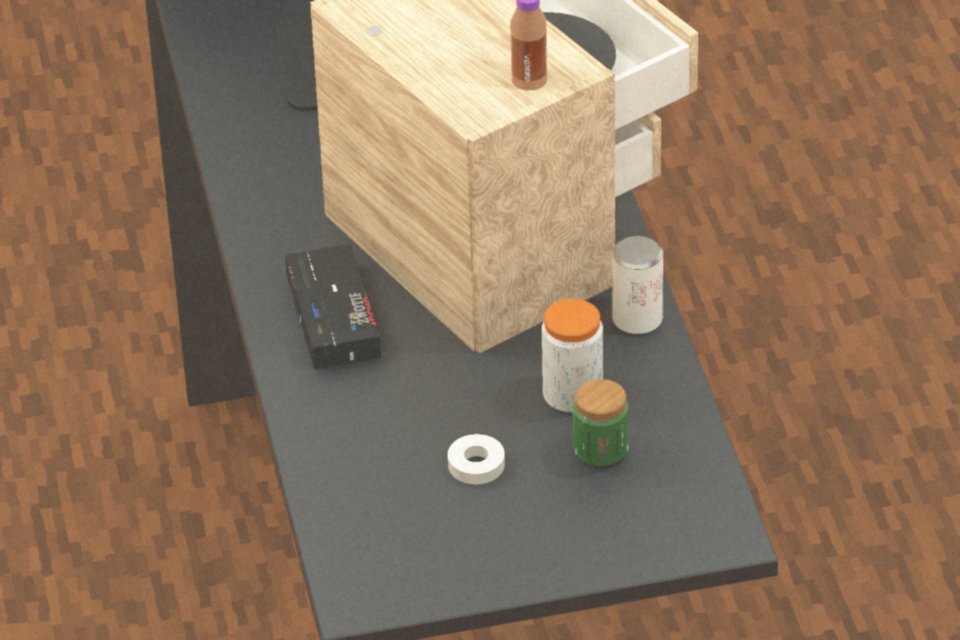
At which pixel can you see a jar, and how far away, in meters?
[600, 422], 4.670 meters

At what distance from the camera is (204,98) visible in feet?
17.422

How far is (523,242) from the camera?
482.0cm

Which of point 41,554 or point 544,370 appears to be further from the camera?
point 41,554

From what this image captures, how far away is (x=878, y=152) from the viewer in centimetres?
658.6

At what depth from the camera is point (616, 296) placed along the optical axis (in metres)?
4.882

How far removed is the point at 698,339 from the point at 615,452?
153.9 cm

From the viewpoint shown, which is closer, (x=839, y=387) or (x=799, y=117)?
(x=839, y=387)

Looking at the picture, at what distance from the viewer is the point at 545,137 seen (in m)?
4.731

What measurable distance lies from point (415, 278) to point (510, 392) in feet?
0.753

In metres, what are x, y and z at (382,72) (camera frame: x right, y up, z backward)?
(-0.126, 0.319, -4.774)

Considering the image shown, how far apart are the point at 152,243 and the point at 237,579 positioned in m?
0.842

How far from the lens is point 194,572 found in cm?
584.7

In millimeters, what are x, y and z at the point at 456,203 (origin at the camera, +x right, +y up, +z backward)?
(-30, 150, -4753)

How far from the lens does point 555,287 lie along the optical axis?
16.111 feet

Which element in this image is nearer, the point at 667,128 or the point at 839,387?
the point at 839,387

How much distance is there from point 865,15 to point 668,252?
2.533ft

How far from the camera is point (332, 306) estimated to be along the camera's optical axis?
193.23 inches
